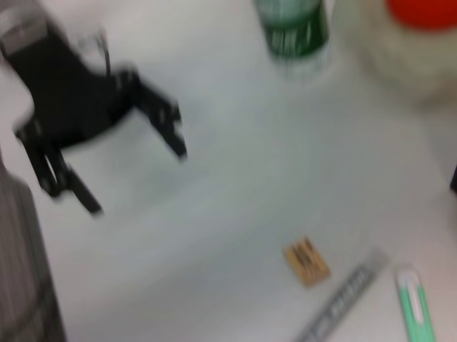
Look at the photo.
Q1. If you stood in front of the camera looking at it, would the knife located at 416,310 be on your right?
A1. No.

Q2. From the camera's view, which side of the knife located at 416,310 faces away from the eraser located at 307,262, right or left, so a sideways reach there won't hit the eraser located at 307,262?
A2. Right.

